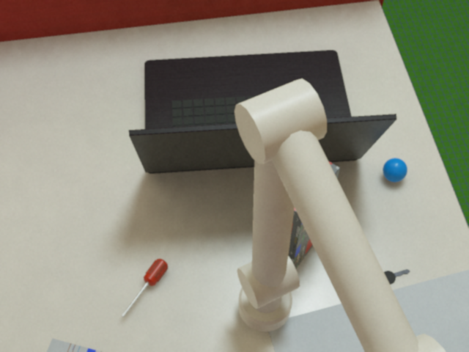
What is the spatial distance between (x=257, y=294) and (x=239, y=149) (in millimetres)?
236

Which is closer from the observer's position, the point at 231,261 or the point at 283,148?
the point at 283,148

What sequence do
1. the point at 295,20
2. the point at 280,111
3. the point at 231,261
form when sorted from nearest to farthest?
the point at 280,111 → the point at 231,261 → the point at 295,20

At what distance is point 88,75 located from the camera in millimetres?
1203

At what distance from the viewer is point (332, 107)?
3.782ft

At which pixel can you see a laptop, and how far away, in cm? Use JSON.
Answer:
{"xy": [217, 98], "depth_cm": 116.0}

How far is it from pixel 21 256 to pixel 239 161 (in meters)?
0.369

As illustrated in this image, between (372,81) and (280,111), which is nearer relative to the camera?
(280,111)

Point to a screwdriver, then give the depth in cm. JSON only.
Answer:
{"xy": [150, 279], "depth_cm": 96.7}

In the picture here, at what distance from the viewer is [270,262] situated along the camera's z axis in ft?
2.582

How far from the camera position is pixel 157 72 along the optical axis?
3.915 feet

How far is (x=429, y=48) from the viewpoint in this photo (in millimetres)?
2464

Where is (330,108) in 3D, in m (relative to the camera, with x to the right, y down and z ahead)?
(0.168, -0.119, 1.152)

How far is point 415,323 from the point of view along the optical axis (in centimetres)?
95.4

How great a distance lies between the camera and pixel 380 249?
1.019 meters

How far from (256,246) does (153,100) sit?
472mm

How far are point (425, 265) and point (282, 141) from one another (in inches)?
20.69

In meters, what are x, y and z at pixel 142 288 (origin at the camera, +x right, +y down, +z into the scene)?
(-0.136, 0.166, 0.968)

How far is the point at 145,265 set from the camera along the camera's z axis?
1003 millimetres
